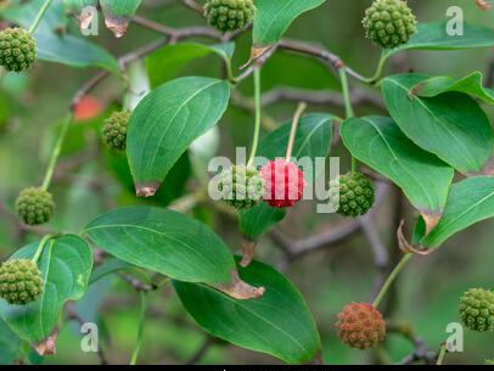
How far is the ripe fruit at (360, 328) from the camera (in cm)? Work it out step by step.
Edge pixels: (335, 325), (386, 325)
True size ~ 2.2 cm
Size in pixels = 386 - 335 = 51 px
Focal length ~ 1750 px
Depth = focal length * true size / size in pixels = 1750 * 2.2 / 51 = 75.5 cm
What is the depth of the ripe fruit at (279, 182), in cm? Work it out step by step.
Edge pixels: (281, 158), (281, 208)
True size ~ 2.1 cm
Size in pixels = 208 - 158 = 50 px
Depth = focal length * true size / size in pixels = 1750 * 2.1 / 50 = 73.5 cm
